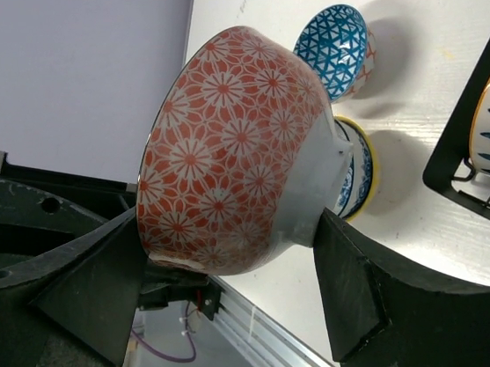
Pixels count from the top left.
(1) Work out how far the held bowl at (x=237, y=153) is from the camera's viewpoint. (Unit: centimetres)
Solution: 11.1 centimetres
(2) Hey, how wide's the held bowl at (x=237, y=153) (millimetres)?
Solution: 69 millimetres
